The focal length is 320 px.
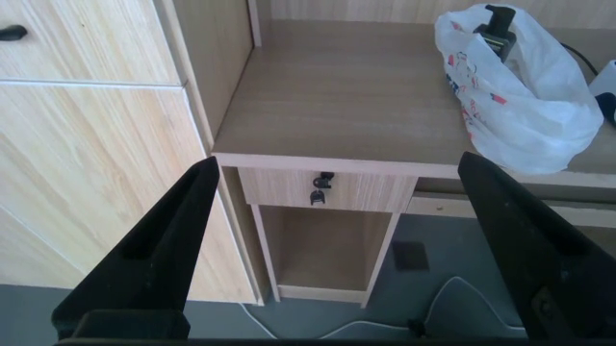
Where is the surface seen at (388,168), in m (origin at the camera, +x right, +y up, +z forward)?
(0.120, 0.017, 0.470)

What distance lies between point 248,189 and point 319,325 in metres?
0.652

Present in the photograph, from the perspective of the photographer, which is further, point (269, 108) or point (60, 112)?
point (269, 108)

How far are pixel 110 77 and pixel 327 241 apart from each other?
0.805 meters

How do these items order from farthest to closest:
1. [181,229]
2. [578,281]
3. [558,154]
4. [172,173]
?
[172,173], [558,154], [181,229], [578,281]

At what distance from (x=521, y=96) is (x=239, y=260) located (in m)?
0.642

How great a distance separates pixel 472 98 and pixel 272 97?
0.325 meters

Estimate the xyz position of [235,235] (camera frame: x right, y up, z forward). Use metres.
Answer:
(-0.156, -0.119, 0.670)

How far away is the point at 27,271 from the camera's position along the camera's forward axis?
914 mm

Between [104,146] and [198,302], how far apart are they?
2.415 ft

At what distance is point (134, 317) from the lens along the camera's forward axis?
0.066 m

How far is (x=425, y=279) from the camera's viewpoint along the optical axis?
109.1 cm

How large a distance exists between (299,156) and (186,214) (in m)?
0.376

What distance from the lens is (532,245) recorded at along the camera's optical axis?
0.086 meters

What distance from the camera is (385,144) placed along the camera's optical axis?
488mm

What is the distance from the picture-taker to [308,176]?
50.6cm

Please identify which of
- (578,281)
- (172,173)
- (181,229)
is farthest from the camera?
(172,173)

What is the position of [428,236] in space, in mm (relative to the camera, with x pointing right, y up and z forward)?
(456, -214, 1182)

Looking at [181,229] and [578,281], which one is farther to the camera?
[181,229]

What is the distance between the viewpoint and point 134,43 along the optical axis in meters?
0.350

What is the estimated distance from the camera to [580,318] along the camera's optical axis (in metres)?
0.071

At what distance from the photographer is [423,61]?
0.640m
